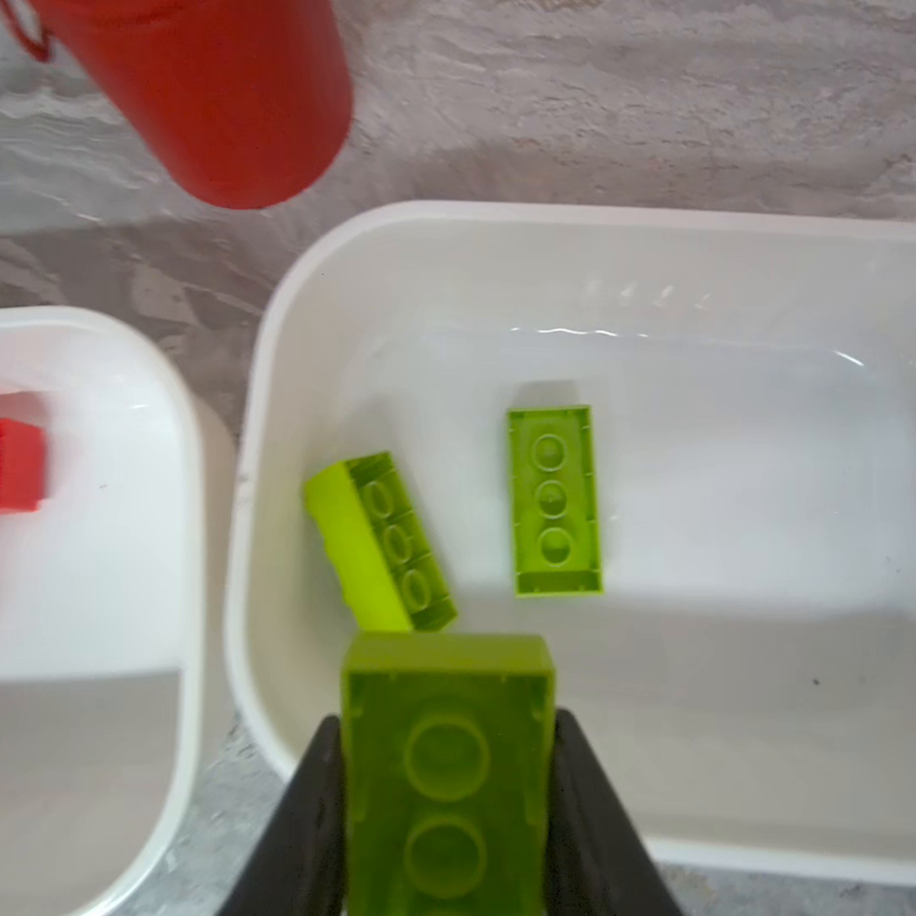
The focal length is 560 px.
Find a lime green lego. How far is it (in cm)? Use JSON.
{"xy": [448, 698], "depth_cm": 7.9}
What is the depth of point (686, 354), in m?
0.22
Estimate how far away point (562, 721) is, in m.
0.09
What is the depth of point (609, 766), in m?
0.17
